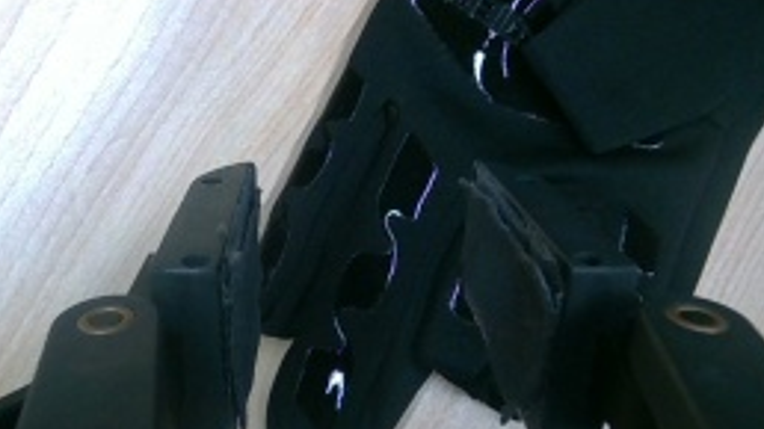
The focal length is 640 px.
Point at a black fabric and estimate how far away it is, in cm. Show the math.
Pixel: (578, 54)
Opposite edges: (348, 71), (711, 239)
Apparent span = sqrt((711 - 348)^2 + (239 - 71)^2) = 400 px
Physical span: about 9.4 cm
Depth = focal length * physical span / apparent span = 640 * 9.4 / 400 = 15.0 cm
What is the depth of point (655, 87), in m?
0.149
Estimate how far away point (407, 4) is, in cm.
14.8
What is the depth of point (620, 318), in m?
0.076
